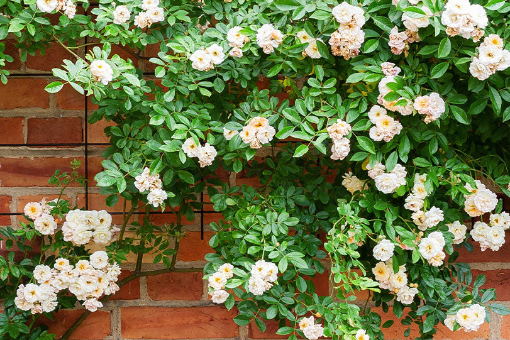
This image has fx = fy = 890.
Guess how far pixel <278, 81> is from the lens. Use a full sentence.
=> The z-distance from the camera to pixel <278, 81> is 1.43 m.
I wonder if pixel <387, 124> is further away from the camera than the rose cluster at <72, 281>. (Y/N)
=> N
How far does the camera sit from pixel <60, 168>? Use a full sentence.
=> In this image, the depth of pixel <60, 168> is roughly 1.65 m.
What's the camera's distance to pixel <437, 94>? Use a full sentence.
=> The scene depth at pixel <437, 94> is 1.31 m.
